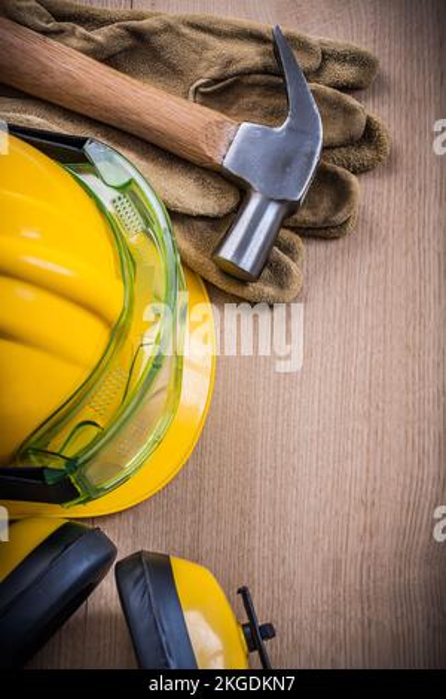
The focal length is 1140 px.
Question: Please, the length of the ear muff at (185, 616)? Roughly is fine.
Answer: Approx. 9cm.

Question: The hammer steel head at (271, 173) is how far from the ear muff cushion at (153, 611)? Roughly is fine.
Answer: Approx. 24cm.

